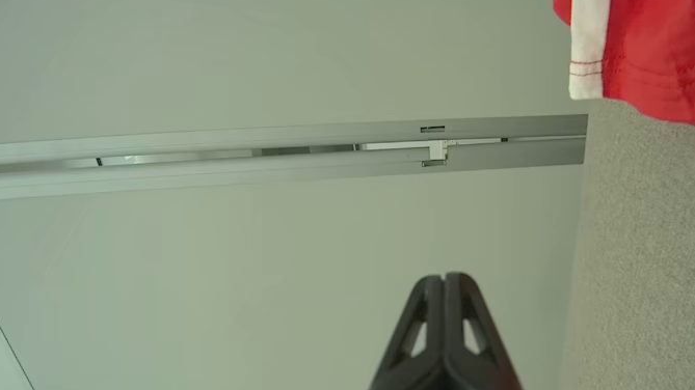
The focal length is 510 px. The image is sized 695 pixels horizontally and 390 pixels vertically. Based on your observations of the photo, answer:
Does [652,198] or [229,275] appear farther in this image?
[229,275]

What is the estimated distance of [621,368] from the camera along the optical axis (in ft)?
1.000

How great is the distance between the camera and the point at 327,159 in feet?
2.278

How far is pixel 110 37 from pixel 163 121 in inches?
4.32

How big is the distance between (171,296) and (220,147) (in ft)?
0.798

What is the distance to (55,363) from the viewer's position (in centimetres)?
84.8

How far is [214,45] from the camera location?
666 millimetres

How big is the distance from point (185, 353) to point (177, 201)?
24.8cm

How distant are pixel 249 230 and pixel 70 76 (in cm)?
28.4

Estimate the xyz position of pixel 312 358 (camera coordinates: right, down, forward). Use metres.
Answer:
(-0.055, 0.257, 0.803)

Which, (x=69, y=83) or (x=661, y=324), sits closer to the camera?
(x=661, y=324)

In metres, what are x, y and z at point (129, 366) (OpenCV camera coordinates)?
(-0.338, 0.270, 0.833)

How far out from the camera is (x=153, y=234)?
753 mm

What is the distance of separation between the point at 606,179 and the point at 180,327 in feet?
2.181

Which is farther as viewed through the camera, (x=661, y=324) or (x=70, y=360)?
(x=70, y=360)

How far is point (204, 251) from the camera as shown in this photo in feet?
2.478

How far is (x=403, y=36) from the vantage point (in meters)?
0.643

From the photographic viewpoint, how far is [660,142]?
0.257 metres

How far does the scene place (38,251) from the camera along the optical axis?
0.781m

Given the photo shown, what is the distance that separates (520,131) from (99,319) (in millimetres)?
671

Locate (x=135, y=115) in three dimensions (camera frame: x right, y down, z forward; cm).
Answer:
(-26.4, -9.8, 70.5)
